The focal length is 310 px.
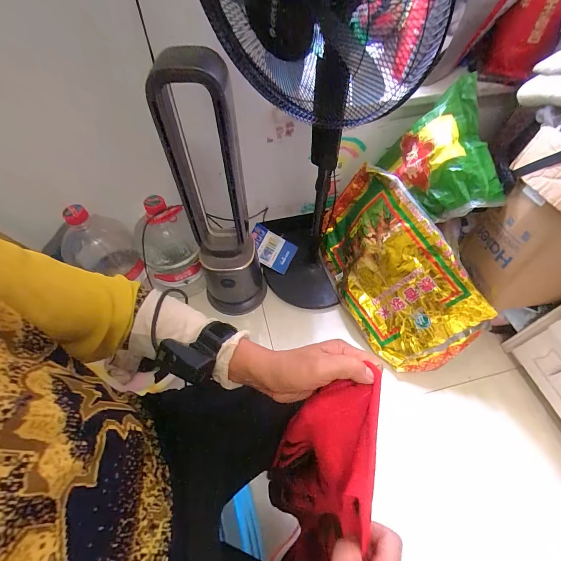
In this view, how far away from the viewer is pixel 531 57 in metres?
1.015

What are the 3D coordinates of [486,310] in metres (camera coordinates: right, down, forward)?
(0.614, 0.090, 0.915)

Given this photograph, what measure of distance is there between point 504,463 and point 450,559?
317 mm

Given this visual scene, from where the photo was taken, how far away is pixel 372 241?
1.082m

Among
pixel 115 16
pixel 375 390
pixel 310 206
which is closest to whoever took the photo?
pixel 375 390

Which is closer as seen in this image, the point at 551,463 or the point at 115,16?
the point at 115,16

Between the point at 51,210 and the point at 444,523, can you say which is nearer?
the point at 444,523

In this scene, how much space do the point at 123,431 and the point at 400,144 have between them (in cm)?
110.5

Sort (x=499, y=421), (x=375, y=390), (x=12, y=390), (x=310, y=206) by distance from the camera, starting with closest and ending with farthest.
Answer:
1. (x=12, y=390)
2. (x=375, y=390)
3. (x=499, y=421)
4. (x=310, y=206)

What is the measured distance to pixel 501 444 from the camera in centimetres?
94.1

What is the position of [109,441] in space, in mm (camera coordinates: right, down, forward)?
(-144, 135, 258)

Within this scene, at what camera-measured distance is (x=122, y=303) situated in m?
0.377

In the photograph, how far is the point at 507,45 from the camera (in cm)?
99.1

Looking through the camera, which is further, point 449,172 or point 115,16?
point 449,172

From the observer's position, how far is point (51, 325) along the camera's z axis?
0.903 ft

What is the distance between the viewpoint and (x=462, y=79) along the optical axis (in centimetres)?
95.0

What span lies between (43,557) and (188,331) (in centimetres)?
21.1

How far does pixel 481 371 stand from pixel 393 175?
2.398ft

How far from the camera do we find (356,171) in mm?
1153

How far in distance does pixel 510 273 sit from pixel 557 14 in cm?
79.6

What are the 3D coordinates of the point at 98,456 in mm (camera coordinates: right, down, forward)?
(-145, 140, 245)

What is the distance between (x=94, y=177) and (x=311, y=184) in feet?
2.538

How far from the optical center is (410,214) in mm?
986
